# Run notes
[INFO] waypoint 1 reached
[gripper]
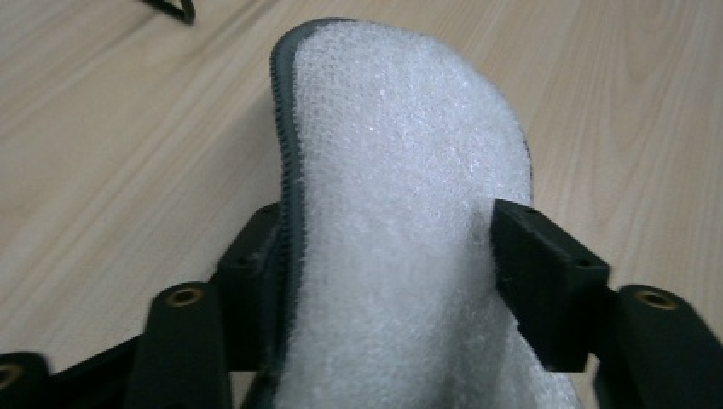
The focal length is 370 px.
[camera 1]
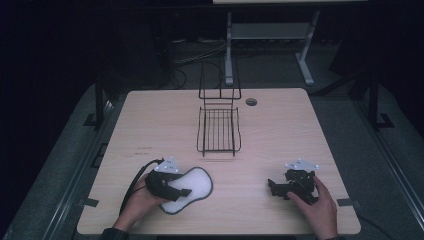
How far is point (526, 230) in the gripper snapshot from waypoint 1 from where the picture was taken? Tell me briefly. Roughly 8.2 cm from the viewpoint.
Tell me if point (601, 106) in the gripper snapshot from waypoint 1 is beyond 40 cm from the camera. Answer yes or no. no
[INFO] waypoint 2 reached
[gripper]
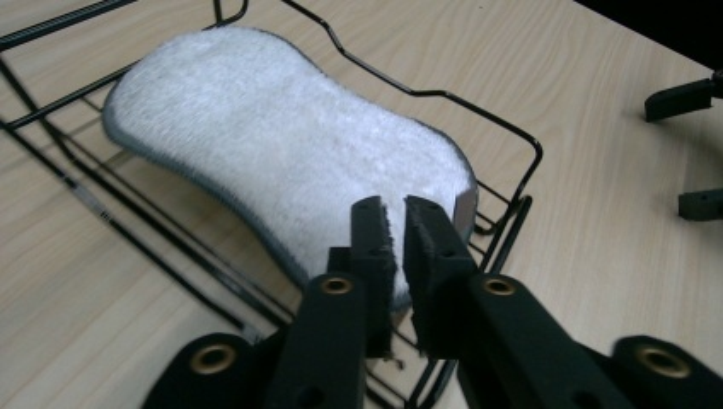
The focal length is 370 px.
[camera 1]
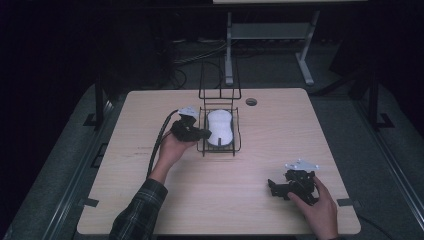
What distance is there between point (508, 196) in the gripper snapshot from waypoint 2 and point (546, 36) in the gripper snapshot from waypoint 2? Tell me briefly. The distance is about 20.8 cm.
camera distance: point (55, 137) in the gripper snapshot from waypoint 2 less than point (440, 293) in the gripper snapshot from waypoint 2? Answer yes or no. no
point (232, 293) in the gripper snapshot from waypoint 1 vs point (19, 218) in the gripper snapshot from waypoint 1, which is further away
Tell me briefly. Point (19, 218) in the gripper snapshot from waypoint 1, it's more distant.
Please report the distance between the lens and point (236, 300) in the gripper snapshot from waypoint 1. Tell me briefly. I'd say 6.7 cm.
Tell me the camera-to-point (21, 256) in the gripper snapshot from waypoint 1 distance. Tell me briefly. The depth is 11.0 cm.
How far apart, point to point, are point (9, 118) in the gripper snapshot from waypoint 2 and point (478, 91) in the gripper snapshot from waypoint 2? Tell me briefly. They're about 29.1 cm apart.
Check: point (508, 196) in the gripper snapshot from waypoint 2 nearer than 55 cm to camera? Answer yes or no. yes
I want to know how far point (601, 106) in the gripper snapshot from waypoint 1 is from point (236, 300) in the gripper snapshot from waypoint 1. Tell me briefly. Best guess: 17.2 cm.
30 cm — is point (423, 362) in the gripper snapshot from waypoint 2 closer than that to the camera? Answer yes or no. yes
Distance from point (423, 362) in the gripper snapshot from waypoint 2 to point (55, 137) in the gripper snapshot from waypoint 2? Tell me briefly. Best guess: 20.1 cm.
